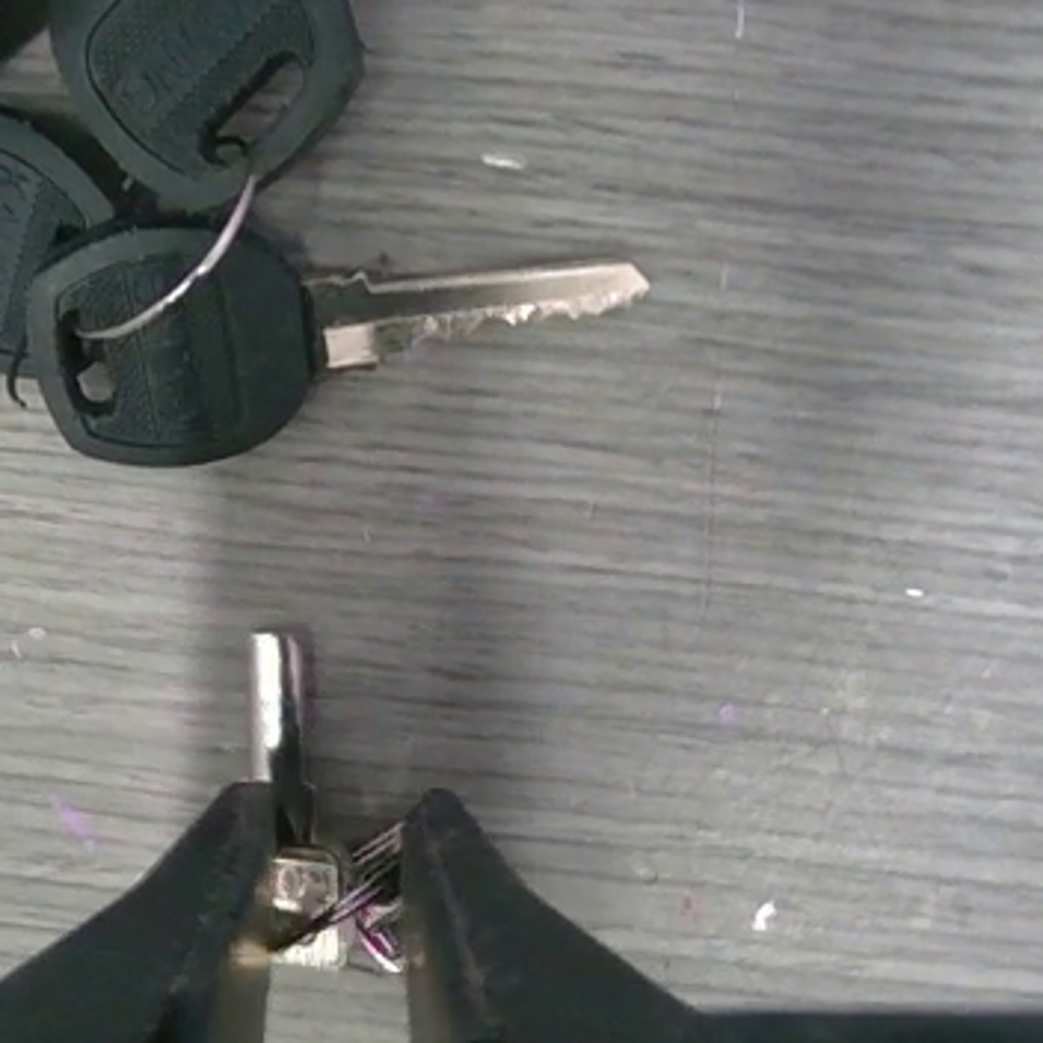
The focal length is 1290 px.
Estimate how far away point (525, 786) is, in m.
0.151
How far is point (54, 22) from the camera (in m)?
0.117
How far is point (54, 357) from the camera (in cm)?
12.9
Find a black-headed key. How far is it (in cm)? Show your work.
Position in the image: (202, 22)
Edge pixels: (63, 72), (360, 72)
Size in pixels = 360 − 63 = 297 px
Real size ≈ 2.8 cm
Depth = focal length × real size ÷ size in pixels = 1290 × 2.8 ÷ 297 = 12.2 cm
